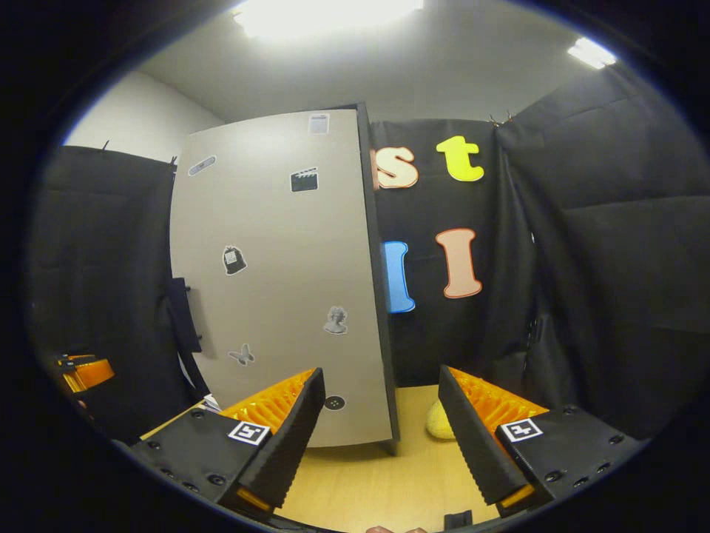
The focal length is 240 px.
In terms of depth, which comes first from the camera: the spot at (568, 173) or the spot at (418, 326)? Looking at the spot at (568, 173) and the spot at (418, 326), what sits nearer the lens is the spot at (568, 173).
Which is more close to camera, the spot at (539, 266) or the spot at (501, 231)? Measured from the camera, the closer of the spot at (539, 266) and the spot at (501, 231) is the spot at (539, 266).
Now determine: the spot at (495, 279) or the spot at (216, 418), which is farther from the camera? Of the spot at (495, 279) and the spot at (216, 418), the one with the larger depth is the spot at (495, 279).
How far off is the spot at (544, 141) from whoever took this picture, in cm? The spot at (544, 141) sits 56.8 centimetres from the camera.
